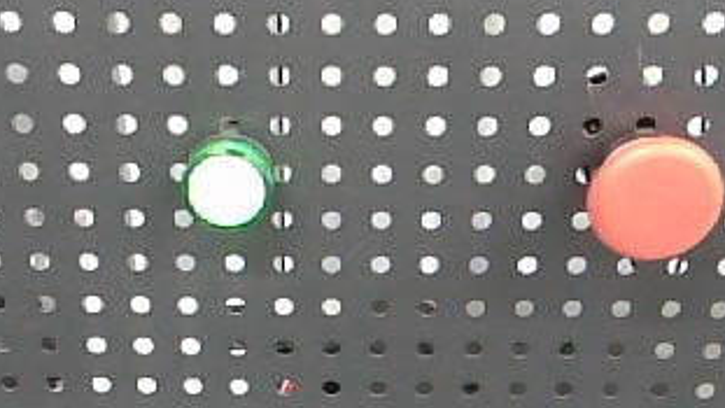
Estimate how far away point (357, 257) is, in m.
0.369
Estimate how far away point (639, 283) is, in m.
0.370
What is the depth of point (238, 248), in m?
0.370
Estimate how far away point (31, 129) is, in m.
0.352
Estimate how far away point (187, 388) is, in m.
0.393
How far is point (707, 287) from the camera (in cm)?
37.2
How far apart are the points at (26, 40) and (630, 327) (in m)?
0.212
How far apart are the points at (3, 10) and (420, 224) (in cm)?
14.2
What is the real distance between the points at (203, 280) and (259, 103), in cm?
6.4
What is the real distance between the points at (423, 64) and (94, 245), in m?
0.119
